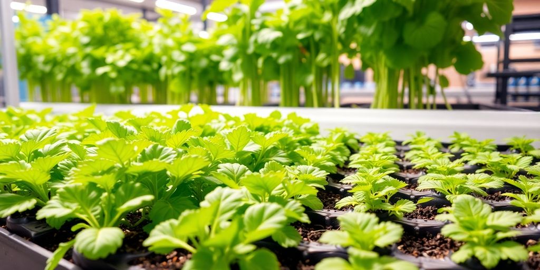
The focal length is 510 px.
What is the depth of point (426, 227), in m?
0.527
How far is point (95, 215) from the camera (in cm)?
47.3
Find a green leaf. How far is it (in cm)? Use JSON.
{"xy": [98, 242], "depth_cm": 41.8}
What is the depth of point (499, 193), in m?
0.661
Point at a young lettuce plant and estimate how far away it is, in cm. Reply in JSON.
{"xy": [458, 184], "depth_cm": 57.3}
